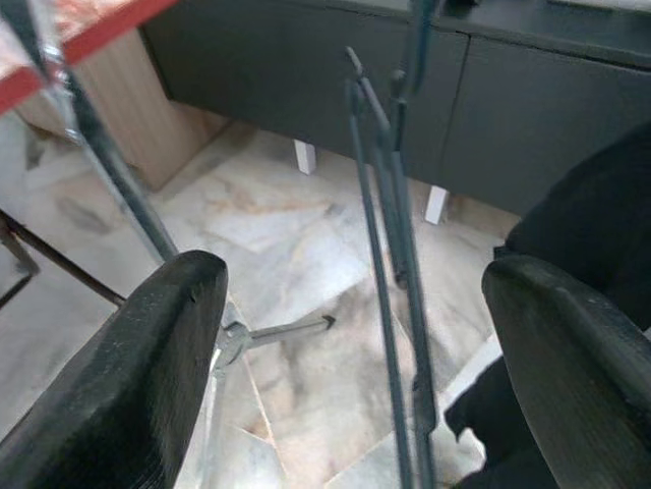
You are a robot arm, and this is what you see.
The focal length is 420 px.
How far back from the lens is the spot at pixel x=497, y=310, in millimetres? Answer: 94 millimetres
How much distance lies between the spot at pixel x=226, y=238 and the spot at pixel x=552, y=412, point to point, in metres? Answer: 1.03 metres
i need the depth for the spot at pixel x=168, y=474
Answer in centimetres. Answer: 6 centimetres
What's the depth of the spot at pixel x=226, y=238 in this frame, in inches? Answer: 41 inches
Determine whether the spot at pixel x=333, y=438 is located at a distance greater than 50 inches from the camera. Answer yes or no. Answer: no
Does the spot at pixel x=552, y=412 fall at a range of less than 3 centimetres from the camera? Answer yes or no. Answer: no
